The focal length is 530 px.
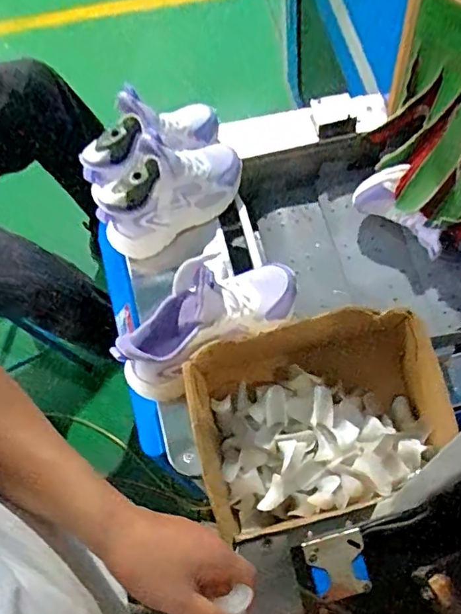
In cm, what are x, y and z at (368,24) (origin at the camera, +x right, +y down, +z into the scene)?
(26.6, -49.7, 106.6)

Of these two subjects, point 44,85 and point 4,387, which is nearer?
point 4,387

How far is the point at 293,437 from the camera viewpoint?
67.2 cm

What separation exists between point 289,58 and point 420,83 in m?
1.122

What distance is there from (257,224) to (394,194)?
0.828 feet

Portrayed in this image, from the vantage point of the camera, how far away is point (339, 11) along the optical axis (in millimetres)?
1197

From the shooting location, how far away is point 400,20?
93.2 centimetres

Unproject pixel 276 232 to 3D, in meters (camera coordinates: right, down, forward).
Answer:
(0.094, -0.125, 1.017)

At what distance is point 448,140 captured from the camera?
0.832m

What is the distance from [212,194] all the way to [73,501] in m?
0.603

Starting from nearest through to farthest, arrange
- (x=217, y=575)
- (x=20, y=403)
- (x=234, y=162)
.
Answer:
(x=217, y=575) < (x=20, y=403) < (x=234, y=162)

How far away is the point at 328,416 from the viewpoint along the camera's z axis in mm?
702

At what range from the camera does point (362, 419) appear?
0.700 metres

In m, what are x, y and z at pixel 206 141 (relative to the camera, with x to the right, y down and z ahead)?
(-0.027, -0.266, 1.001)

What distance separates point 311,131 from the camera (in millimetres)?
1036

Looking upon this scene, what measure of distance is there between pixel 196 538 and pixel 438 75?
77.0 centimetres

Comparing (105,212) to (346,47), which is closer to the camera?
(105,212)

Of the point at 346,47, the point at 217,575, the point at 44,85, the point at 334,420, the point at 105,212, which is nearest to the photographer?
the point at 217,575

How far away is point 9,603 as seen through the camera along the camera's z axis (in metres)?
0.333

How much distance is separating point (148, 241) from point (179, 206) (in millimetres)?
75

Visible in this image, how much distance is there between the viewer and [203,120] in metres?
0.990

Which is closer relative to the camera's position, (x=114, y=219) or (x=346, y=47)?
(x=114, y=219)

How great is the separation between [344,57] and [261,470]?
0.954 metres
